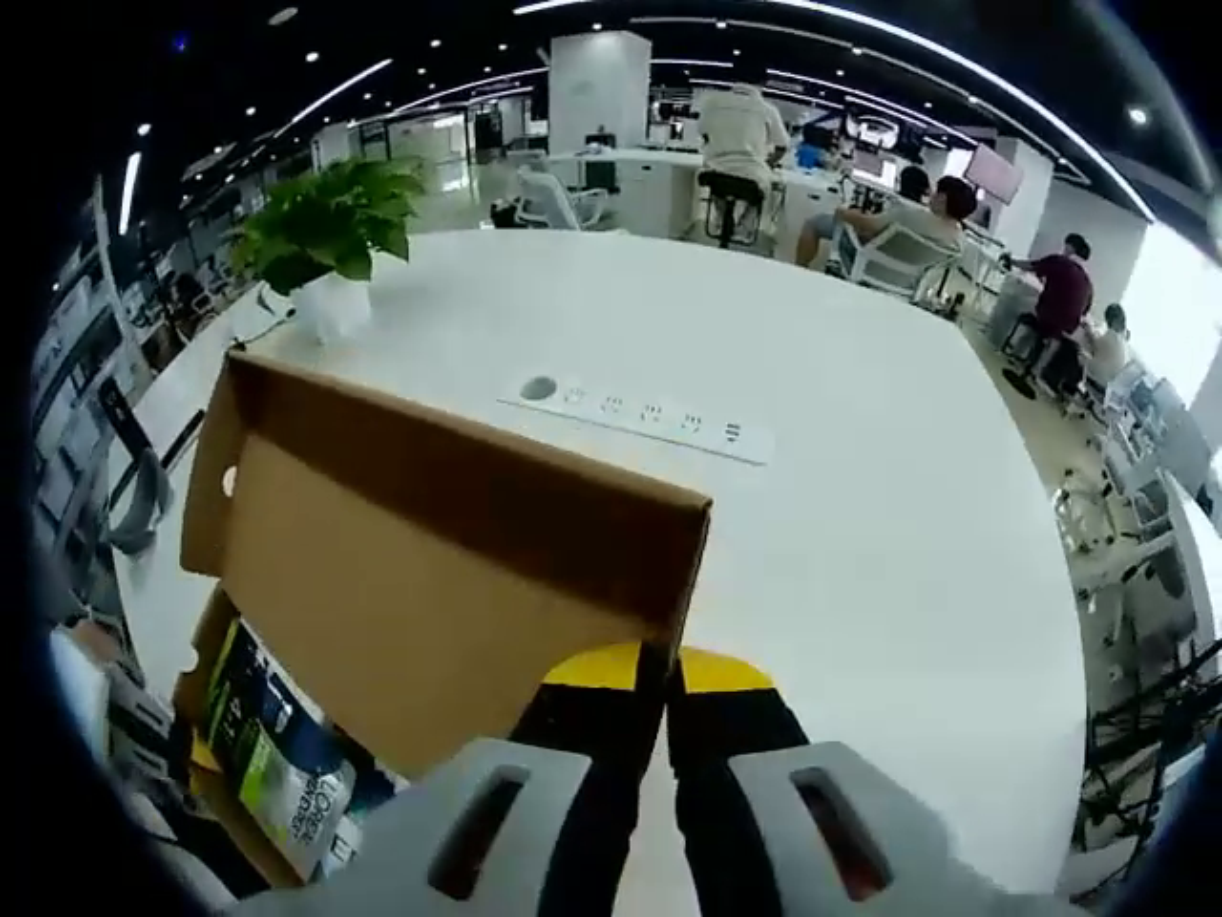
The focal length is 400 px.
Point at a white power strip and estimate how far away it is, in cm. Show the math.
Position in the image: (640, 415)
Opposite edges: (523, 386), (772, 447)
Span in the image = sqrt((772 - 523)**2 + (447 - 386)**2) = 256 px
Real span ~ 27.5 cm
Depth = focal length * real span / span in the image = 400 * 27.5 / 256 = 43.0 cm
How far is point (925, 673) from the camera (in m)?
0.233
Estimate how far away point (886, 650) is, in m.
0.250
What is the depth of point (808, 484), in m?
0.358
